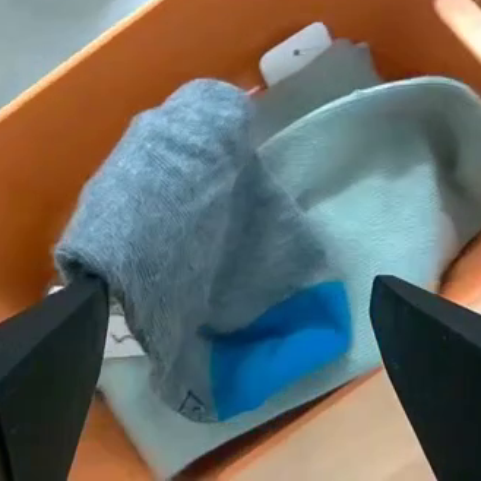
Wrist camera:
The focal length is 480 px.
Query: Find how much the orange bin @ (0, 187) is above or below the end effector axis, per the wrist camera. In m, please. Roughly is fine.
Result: 0.01 up
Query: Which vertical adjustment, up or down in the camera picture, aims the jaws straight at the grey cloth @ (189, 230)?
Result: up
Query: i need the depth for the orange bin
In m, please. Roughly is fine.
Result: 0.16
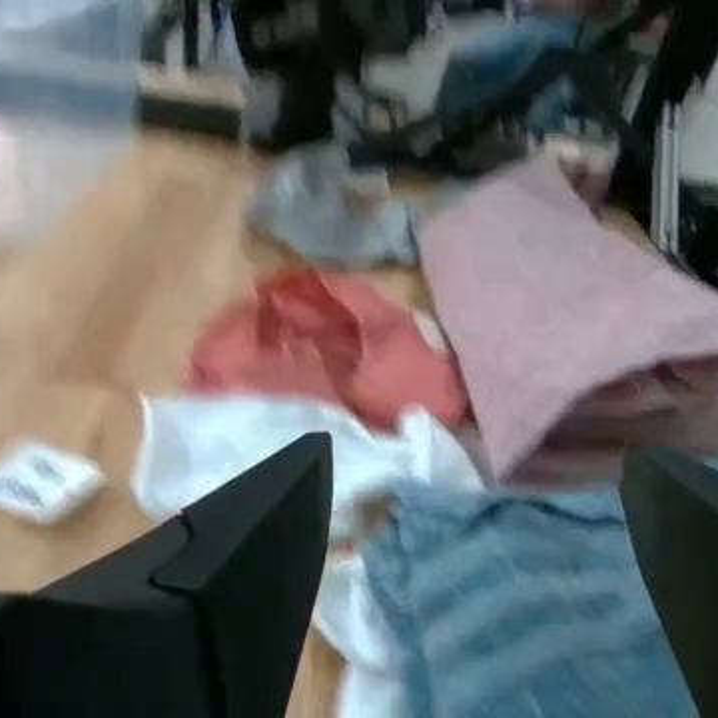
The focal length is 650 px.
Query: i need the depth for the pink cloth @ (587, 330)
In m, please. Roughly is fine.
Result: 0.36
